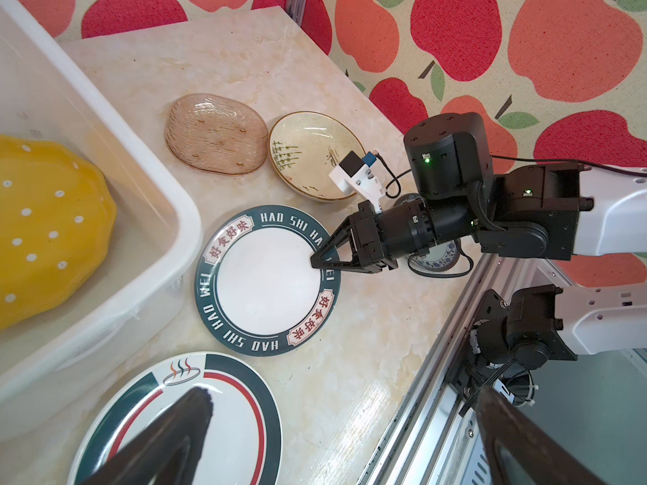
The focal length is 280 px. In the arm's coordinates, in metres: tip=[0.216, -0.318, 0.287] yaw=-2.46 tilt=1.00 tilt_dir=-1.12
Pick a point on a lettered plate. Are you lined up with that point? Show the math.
Lettered plate: pixel (266, 280)
Going straight down, the gripper lands at: (260, 404)
Gap right in the image ≈ -0.009 m, ignoring height (the point only appears right of the landing spot because of the viewpoint)
Gap up in the image ≈ 0.140 m
Image right, in the arm's axes = (cos(yaw), sin(yaw)) = (cos(-2.46), sin(-2.46)) = (-0.777, -0.630)
Image up, in the arm's axes = (-sin(yaw), cos(yaw)) = (0.630, -0.777)
Move = gap right * image right + gap up * image up = -0.009 * (-0.777, -0.630) + 0.140 * (0.630, -0.777) = (0.095, -0.103) m
Target = tip + move = (0.216, -0.318) + (0.095, -0.103) = (0.311, -0.421) m
Distance to move = sqrt(0.095^2 + (-0.103)^2) = 0.140 m
Lined up (within 0.02 m)? 0.140 >= 0.02, so no
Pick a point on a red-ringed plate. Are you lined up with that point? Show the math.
Red-ringed plate: pixel (235, 427)
Going straight down, the gripper lands at: (260, 404)
Gap right in the image ≈ -0.024 m
Gap up in the image ≈ -0.020 m
Image right, in the arm's axes = (cos(yaw), sin(yaw)) = (cos(-2.46), sin(-2.46)) = (-0.777, -0.630)
Image up, in the arm's axes = (-sin(yaw), cos(yaw)) = (0.630, -0.777)
Move = gap right * image right + gap up * image up = -0.024 * (-0.777, -0.630) + (-0.020) * (0.630, -0.777) = (0.006, 0.031) m
Target = tip + move = (0.216, -0.318) + (0.006, 0.031) = (0.222, -0.287) m
Distance to move = sqrt(0.006^2 + 0.031^2) = 0.032 m
Lined up (within 0.02 m)? 0.032 >= 0.02, so no
